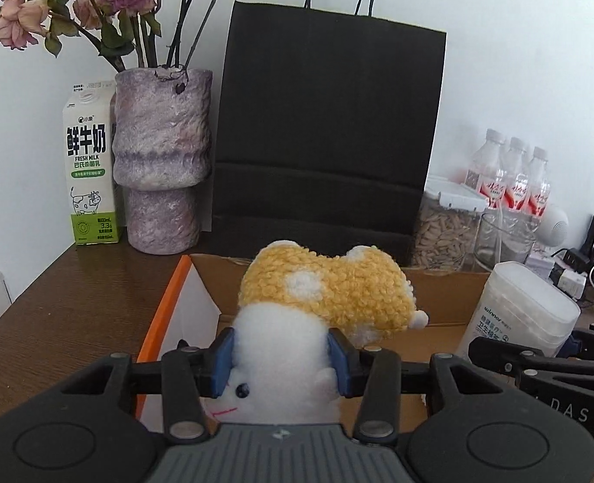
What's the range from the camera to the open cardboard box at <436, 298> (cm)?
Roughly 31.2 centimetres from the viewpoint.
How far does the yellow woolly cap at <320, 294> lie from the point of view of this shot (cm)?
Estimated at 15.2 centimetres.
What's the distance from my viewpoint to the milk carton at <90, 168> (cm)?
Estimated at 36.3 centimetres.
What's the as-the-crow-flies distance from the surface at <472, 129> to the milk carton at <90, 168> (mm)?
I'd say 579 millimetres.
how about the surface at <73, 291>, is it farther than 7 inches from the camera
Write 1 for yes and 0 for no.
1
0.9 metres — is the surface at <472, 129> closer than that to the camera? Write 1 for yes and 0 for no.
1
